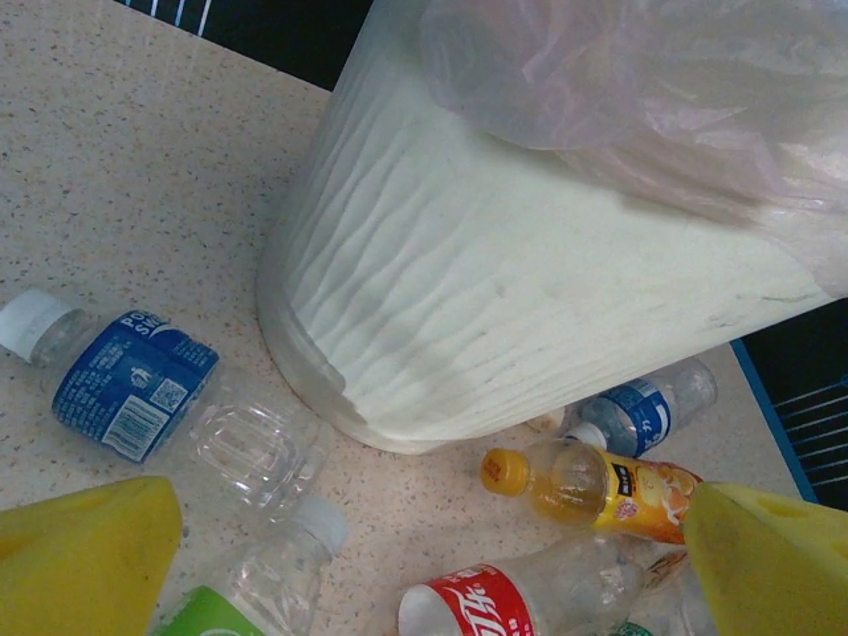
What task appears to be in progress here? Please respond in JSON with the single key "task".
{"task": "collecting plastic bottles and placing them in the bin"}
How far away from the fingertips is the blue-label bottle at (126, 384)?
18.5cm
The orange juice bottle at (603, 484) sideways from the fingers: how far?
Right by 12.1cm
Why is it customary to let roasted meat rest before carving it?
Resting allows the juices to redistribute, so that less moisture is lost when the meat is carved.
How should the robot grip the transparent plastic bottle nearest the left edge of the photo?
It should grip the bottle gently around its body, since thin plastic can be crushed easily.
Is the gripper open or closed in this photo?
The gripper is open, with its two yellow fingers set well apart.
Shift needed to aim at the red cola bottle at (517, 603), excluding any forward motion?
Right by 4.7cm / down by 18.8cm
